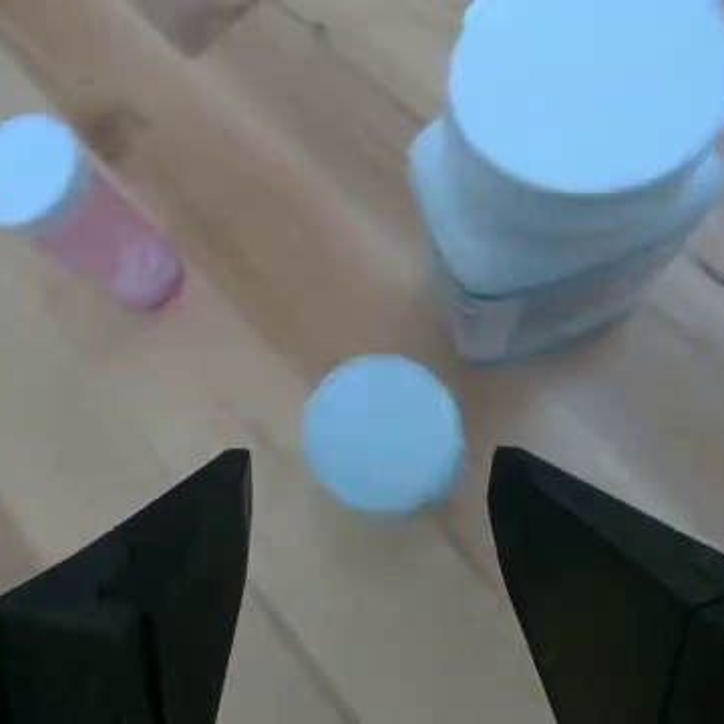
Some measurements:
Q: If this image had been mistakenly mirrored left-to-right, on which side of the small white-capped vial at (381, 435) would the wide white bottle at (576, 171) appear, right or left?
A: left
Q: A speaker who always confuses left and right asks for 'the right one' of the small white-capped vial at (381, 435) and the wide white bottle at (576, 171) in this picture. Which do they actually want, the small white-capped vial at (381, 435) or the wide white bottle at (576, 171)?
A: the small white-capped vial
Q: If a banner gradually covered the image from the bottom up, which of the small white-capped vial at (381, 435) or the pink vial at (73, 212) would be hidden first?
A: the small white-capped vial
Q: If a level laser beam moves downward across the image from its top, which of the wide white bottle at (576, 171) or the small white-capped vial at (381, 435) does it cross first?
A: the wide white bottle
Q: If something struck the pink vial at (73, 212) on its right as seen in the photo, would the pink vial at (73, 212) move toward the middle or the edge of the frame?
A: the edge
